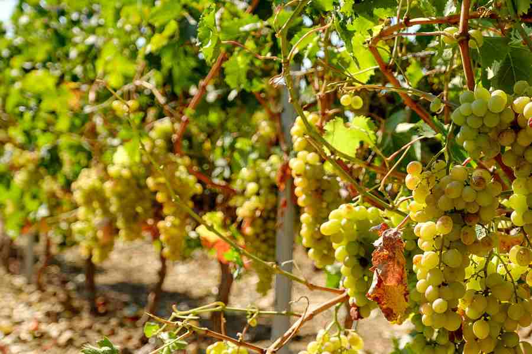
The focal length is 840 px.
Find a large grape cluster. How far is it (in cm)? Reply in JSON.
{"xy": [448, 234], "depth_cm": 97.9}
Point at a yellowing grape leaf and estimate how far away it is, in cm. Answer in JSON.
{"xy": [390, 275], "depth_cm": 101.8}
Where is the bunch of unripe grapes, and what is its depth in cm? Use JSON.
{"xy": [312, 193], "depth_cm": 142.2}
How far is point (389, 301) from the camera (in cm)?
104.1
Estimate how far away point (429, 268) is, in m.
0.99
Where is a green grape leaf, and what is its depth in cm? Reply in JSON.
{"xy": [208, 34], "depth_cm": 124.9}
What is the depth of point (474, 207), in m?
0.97
